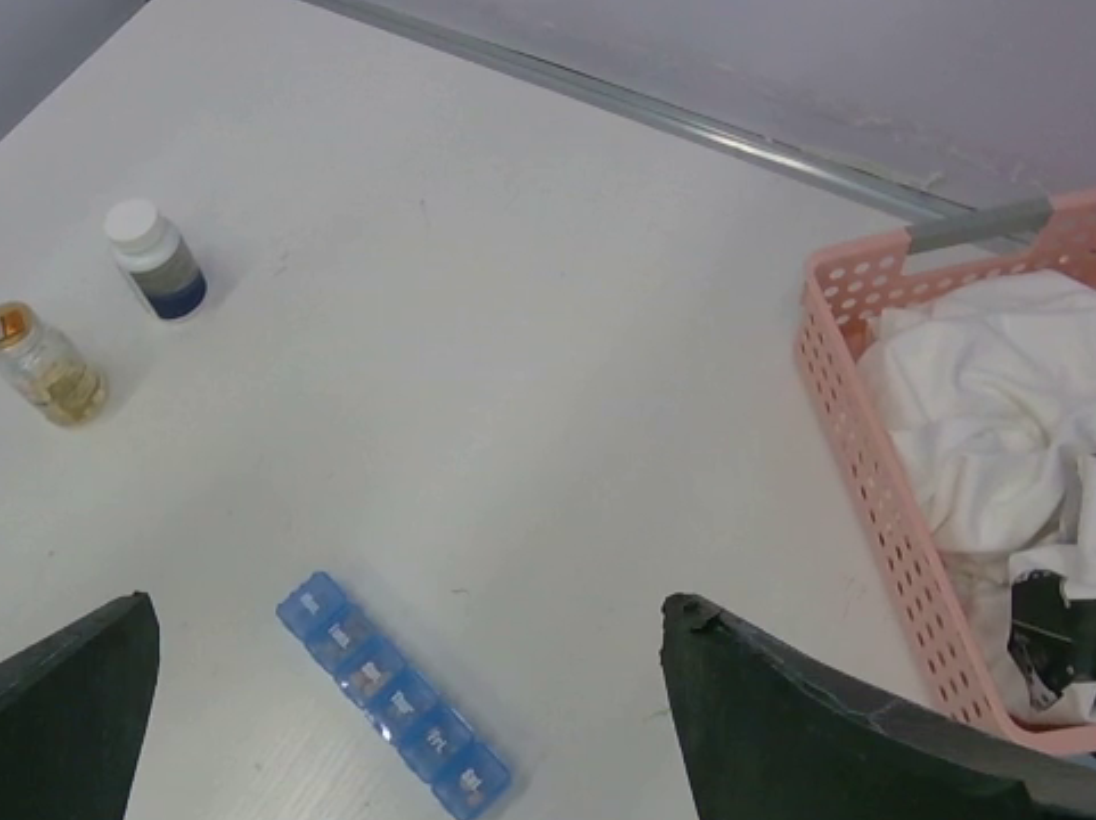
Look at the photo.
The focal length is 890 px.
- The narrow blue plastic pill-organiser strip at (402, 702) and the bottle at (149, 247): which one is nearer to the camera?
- The narrow blue plastic pill-organiser strip is nearer the lens.
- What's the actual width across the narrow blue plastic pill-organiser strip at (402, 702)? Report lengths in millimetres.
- Best guess: 38 millimetres.
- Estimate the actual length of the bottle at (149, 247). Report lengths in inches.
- I'd put the bottle at (149, 247) at 3.5 inches.
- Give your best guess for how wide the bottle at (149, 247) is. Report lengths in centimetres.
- Approximately 4.4 centimetres.
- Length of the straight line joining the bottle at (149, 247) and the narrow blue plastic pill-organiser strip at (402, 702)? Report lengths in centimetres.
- About 35.5 centimetres, straight-line.
